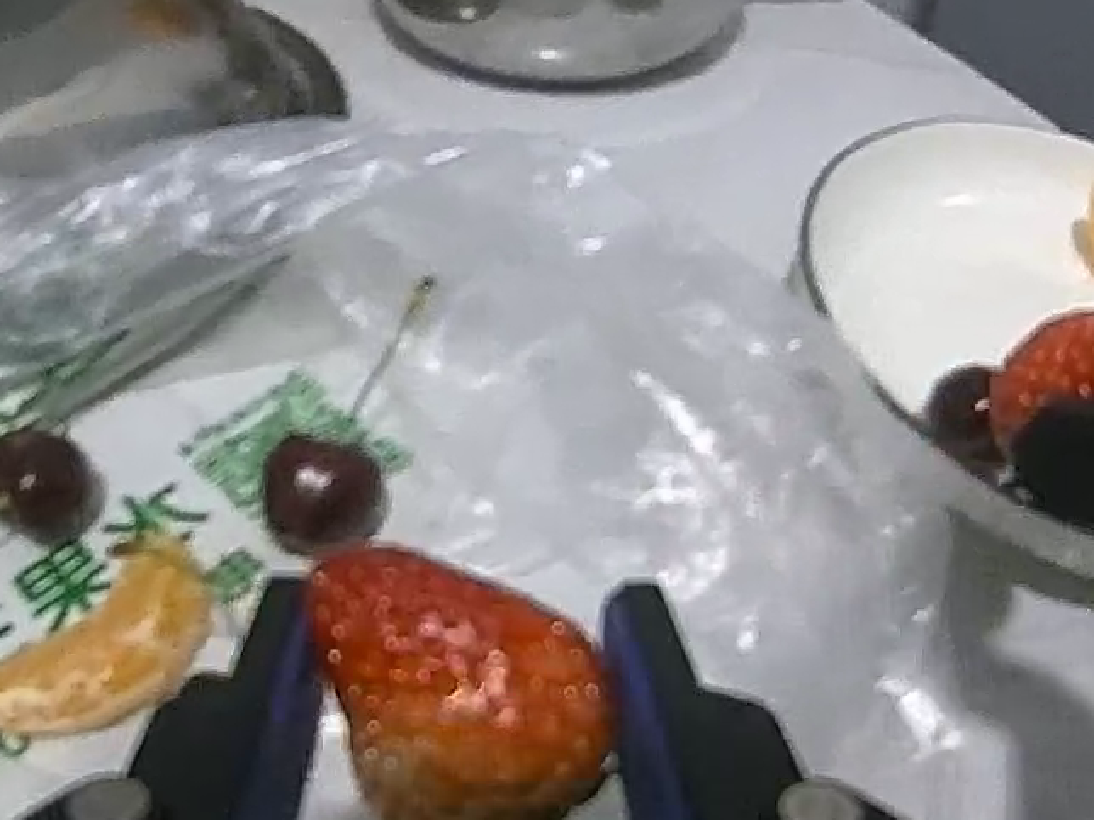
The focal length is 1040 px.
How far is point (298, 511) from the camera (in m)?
0.225
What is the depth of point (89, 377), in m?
0.263
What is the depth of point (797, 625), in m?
0.196
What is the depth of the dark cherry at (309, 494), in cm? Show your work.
Actual size ≈ 2.7 cm
Edge pixels: (264, 494), (384, 494)
Size in pixels = 384 - 264 = 120 px
Depth = focal length × actual size / size in pixels = 1040 × 2.7 / 120 = 23.4 cm
